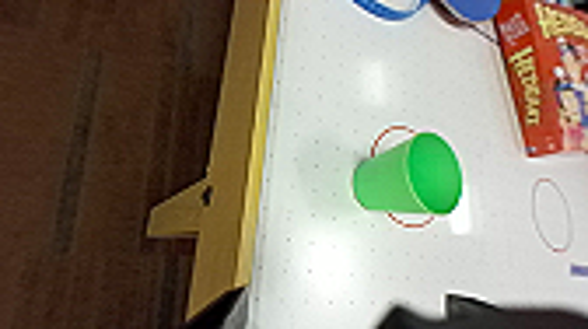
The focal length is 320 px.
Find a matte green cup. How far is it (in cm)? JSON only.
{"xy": [407, 180], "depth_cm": 27.6}
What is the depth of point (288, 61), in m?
0.347
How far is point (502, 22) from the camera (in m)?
0.566
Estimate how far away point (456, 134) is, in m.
0.468
